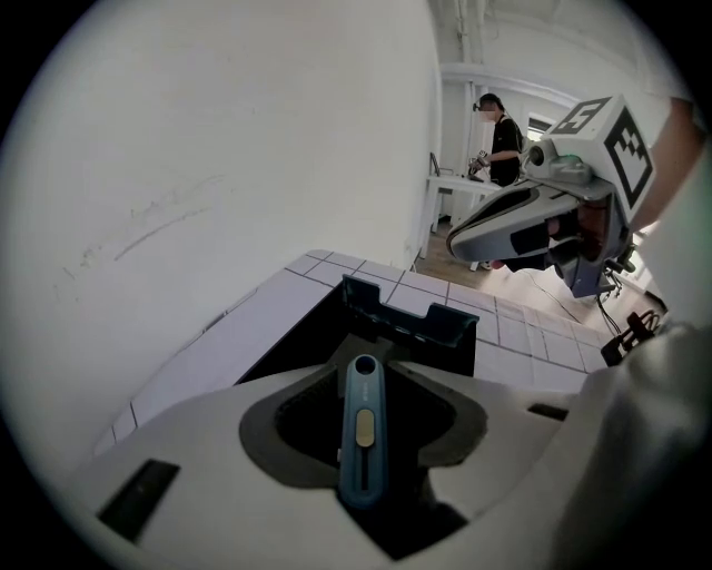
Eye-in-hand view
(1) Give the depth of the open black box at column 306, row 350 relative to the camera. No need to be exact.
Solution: approximately 5 in
